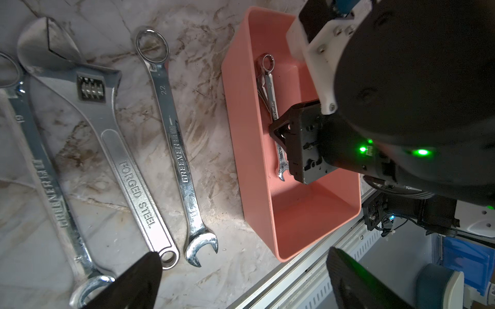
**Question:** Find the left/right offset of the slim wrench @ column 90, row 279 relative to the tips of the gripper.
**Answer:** Left 15.4 cm

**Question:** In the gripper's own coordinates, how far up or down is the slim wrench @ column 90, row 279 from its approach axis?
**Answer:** Down 8.9 cm

